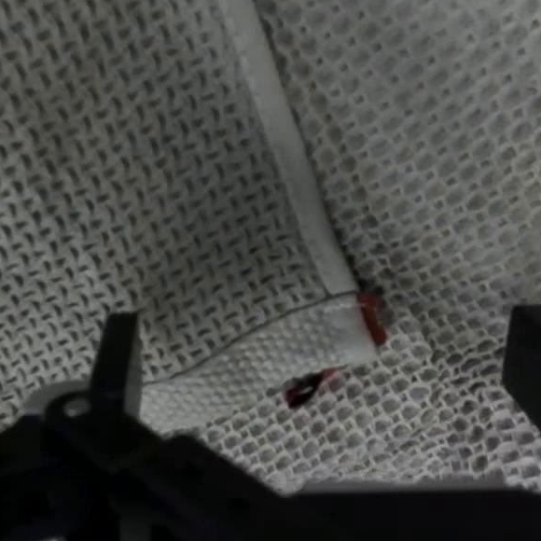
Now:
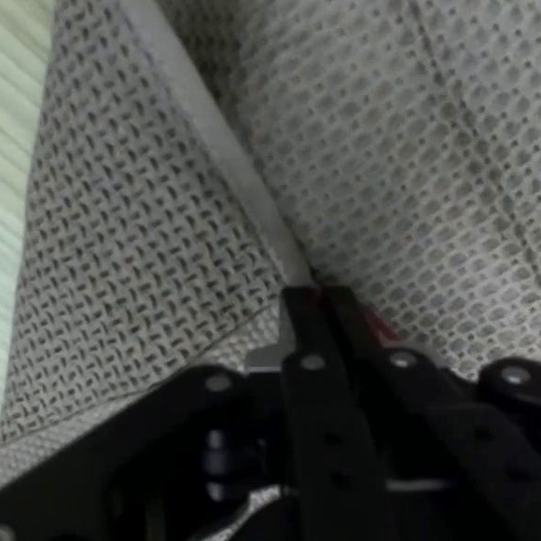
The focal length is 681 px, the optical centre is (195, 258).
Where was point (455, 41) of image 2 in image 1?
out of view
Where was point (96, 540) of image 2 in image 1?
on the gripper
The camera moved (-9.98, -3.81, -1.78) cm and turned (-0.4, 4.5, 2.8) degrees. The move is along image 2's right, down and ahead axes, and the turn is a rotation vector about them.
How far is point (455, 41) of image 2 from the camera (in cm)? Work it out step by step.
Same point in image 1: out of view, so can't triangulate
Depth by eye ≈ 15.5 cm
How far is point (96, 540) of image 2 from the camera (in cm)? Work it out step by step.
Same point in image 1: it moves with the camera, so can't triangulate
Depth by eye ≈ 8.5 cm
